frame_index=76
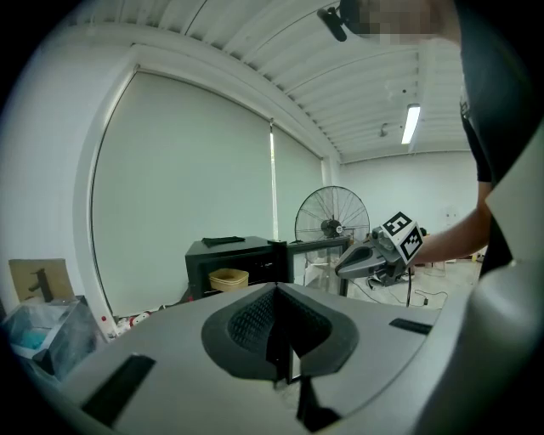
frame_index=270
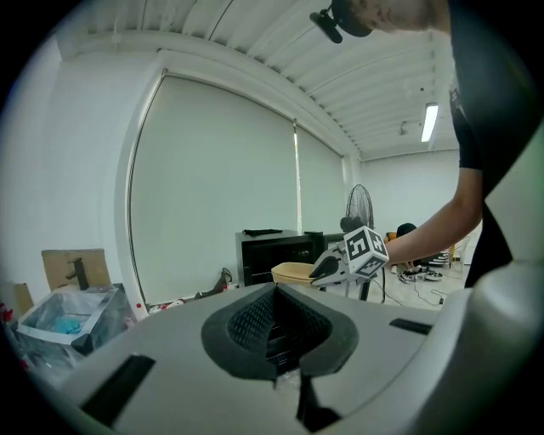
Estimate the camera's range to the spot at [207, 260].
1.06m
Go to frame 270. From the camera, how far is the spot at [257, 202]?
1.42m
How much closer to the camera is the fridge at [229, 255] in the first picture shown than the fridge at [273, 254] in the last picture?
0.24m
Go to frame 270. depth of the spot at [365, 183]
3.66m
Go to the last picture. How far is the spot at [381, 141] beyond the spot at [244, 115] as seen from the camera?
1.35m
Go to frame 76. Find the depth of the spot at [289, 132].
2.12m
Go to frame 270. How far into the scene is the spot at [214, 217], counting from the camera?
1.11m
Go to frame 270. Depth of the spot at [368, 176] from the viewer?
3.57m
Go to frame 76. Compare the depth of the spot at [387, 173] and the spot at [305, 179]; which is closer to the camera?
The spot at [305, 179]
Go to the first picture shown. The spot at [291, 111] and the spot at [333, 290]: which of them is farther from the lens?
The spot at [291, 111]
